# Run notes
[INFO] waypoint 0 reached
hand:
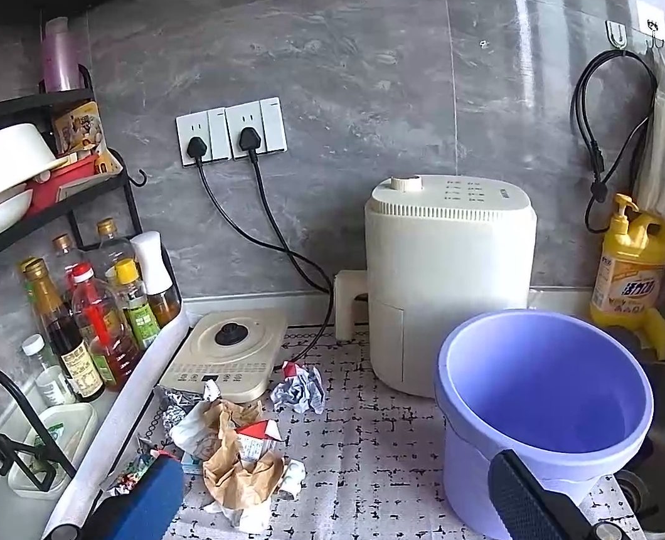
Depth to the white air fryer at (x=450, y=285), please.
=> Close to 0.398 metres.
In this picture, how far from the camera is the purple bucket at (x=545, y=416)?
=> About 0.361 metres.
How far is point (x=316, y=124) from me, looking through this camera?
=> Roughly 0.565 metres.
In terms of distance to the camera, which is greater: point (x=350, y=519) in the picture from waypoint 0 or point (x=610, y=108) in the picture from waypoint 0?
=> It would be point (x=610, y=108) in the picture from waypoint 0.
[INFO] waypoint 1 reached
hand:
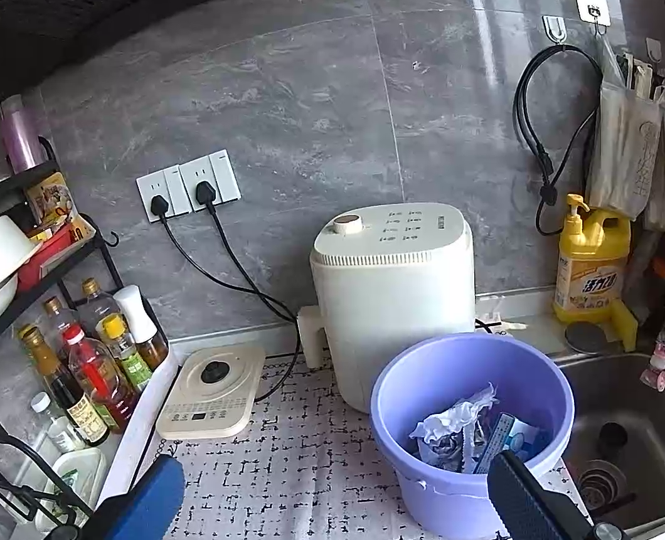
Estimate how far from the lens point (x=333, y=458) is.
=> Point (x=333, y=458) sits about 0.475 metres away.
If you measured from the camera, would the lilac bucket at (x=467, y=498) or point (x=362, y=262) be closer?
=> The lilac bucket at (x=467, y=498) sits closer.
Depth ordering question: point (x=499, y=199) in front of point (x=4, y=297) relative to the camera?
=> No.
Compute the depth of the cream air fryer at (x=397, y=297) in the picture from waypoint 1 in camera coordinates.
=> Depth: 0.426 metres.
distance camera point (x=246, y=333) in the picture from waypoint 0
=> The depth is 0.619 metres.
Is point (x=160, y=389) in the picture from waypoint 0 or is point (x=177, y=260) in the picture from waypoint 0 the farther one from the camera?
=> Point (x=177, y=260) in the picture from waypoint 0 is farther.
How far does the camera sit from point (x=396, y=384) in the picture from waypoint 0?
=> Maybe 0.479 metres.
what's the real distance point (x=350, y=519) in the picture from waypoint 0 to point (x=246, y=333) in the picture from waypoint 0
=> Roughly 0.365 metres.
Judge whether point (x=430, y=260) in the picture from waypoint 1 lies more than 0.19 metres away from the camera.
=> Yes.
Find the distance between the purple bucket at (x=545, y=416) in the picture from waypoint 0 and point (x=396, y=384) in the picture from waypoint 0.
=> Around 0.197 metres, point to point.
